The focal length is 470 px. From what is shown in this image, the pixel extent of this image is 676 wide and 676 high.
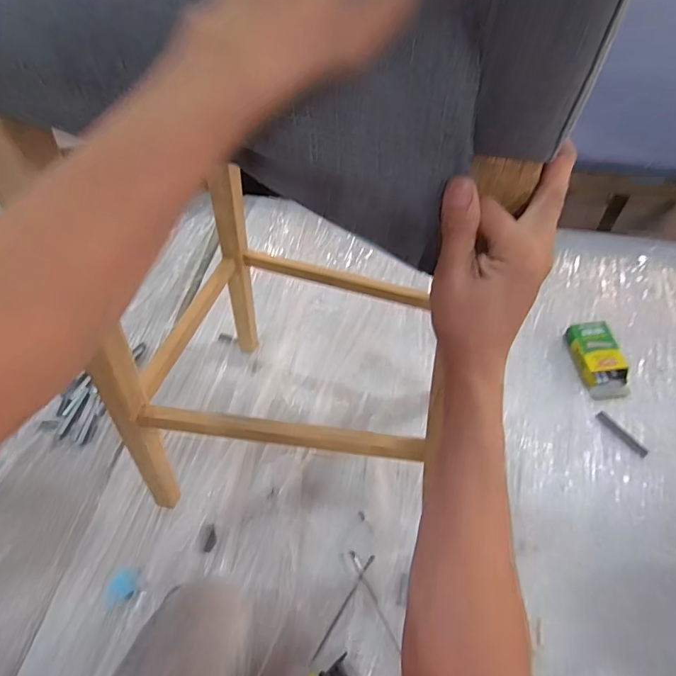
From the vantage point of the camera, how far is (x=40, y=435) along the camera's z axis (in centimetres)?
90.9

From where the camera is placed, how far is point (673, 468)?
0.821m

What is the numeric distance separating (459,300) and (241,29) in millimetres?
190

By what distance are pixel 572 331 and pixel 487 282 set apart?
767 millimetres

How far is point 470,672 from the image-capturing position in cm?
28.6

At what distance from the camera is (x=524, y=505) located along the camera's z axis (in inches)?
31.84

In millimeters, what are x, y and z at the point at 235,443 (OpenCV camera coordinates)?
(-188, 193, 868)

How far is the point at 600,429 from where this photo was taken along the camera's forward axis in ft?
2.841

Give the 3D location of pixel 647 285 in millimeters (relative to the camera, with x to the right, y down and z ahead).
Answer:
(674, -115, 1028)

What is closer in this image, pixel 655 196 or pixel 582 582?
pixel 582 582

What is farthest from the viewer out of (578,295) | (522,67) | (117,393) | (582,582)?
(578,295)

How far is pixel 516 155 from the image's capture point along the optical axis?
304mm

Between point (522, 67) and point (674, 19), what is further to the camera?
point (674, 19)

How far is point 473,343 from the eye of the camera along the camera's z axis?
0.308 meters

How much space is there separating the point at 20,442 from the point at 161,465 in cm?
40.1

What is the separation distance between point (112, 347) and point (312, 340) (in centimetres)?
53.4

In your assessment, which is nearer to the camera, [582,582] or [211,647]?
[211,647]

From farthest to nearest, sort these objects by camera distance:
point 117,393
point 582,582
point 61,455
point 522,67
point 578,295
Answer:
point 578,295 → point 61,455 → point 582,582 → point 117,393 → point 522,67

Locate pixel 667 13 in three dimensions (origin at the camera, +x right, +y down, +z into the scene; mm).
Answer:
(1252, -1236, 1790)

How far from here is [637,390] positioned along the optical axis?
2.937ft

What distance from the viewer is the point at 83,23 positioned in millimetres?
272

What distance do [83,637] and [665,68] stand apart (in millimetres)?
2493

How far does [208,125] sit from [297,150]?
8.7cm
